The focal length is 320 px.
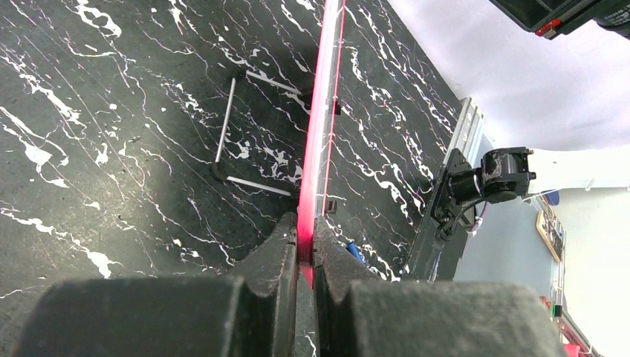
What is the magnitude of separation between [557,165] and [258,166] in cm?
48.3

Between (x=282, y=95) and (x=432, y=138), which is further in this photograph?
(x=432, y=138)

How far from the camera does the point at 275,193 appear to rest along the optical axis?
412mm

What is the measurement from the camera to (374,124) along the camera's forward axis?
0.562 metres

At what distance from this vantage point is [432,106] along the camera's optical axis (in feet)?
2.280

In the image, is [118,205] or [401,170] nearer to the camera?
[118,205]

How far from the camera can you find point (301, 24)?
1.688ft

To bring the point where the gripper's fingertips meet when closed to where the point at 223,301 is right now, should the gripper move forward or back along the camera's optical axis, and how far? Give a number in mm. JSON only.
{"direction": "back", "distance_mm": 116}

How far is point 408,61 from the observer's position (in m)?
0.684

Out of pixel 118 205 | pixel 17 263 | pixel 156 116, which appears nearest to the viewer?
pixel 17 263

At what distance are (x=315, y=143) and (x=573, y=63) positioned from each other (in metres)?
0.782

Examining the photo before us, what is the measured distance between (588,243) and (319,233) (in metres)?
1.298

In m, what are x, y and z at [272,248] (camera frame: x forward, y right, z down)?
(0.098, -0.011, 0.021)

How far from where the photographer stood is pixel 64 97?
0.983ft

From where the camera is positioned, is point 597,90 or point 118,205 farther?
point 597,90

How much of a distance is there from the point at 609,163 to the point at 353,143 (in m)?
0.395

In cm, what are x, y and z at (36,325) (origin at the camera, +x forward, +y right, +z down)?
(3.1, -2.7, 1.4)

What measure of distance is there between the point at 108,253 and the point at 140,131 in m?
0.125

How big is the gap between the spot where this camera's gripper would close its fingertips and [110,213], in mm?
239

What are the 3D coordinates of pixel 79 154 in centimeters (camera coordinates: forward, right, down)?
(29.6, -21.4, -2.5)

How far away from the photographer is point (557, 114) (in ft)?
2.407

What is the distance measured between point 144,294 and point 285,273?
5.1 cm

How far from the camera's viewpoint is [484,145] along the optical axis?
79.9cm

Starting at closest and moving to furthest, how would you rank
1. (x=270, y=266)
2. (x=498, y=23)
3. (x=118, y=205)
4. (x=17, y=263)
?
(x=270, y=266), (x=17, y=263), (x=118, y=205), (x=498, y=23)

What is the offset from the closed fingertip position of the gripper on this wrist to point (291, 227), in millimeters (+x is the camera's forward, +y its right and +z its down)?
(-28, -4, -1)

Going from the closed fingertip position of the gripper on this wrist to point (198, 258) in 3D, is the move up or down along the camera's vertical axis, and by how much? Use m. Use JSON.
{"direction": "down", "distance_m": 0.063}

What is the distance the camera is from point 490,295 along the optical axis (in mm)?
33
